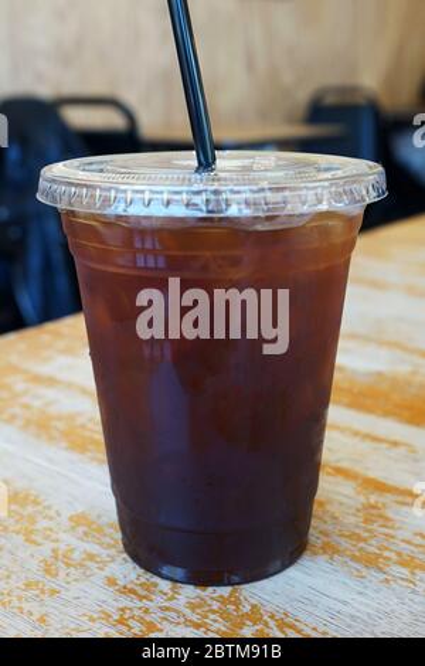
Sanity check: how long is the clear plastic cup near (208, 377) really?
12.3 centimetres
